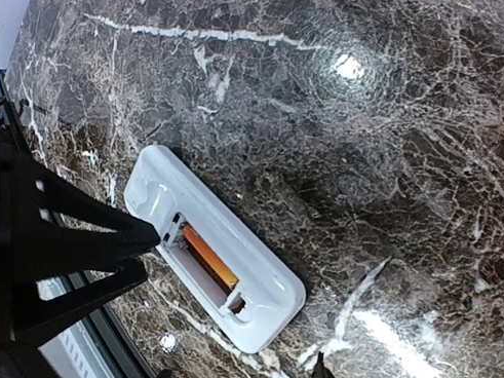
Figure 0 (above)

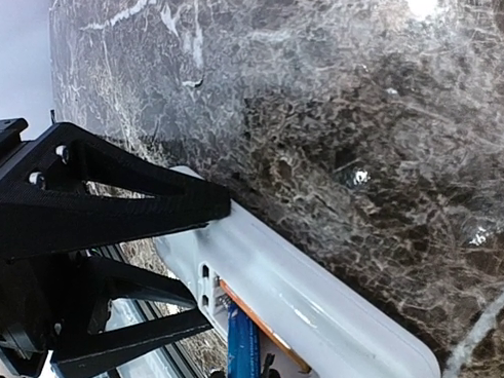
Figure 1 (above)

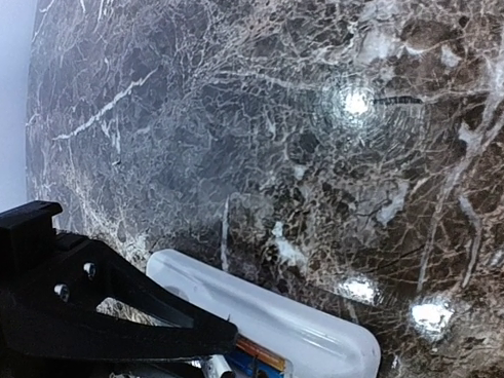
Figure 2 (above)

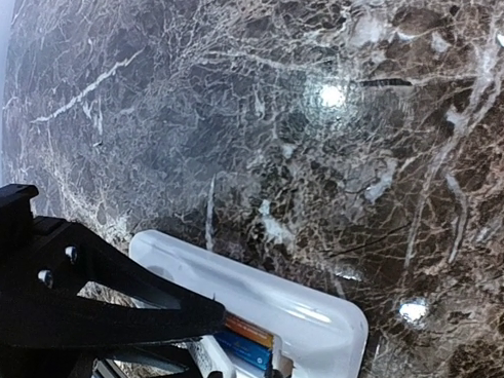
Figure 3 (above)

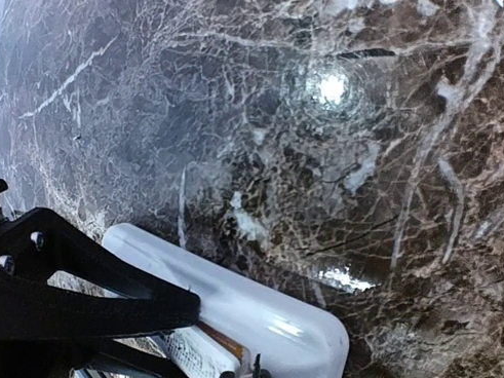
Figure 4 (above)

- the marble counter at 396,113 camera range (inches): 3.3
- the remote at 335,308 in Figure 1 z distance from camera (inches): 3.2
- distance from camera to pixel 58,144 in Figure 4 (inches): 9.9
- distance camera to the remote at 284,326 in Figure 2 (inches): 4.6
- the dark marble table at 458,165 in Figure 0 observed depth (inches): 4.8
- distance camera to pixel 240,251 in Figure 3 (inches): 5.8
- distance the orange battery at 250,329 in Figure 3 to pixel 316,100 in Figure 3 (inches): 3.5
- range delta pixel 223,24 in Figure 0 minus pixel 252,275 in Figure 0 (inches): 1.4
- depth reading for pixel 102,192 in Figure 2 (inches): 10.5
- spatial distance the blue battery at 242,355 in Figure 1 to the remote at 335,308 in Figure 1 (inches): 1.4
